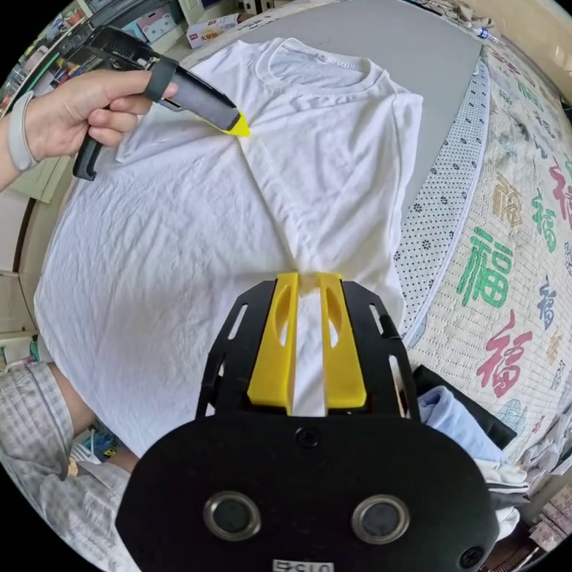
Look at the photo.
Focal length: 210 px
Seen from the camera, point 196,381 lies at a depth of 20.5cm.
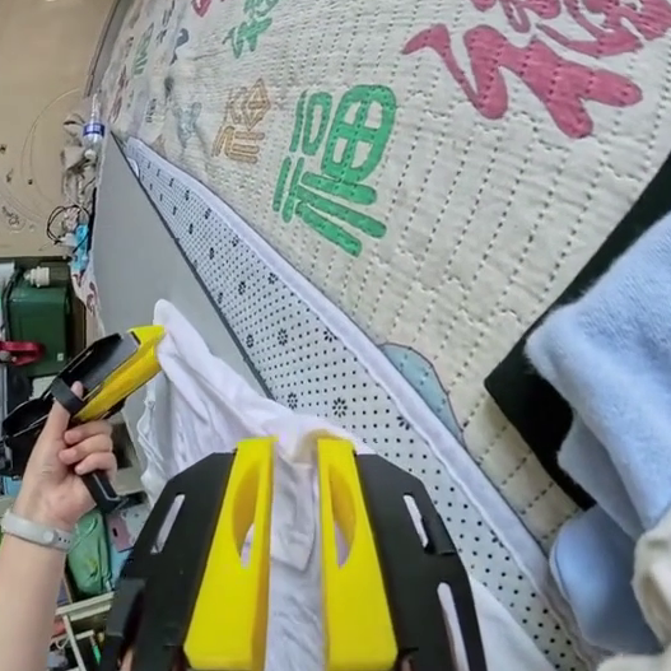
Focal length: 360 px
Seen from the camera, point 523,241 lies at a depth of 12.4cm.
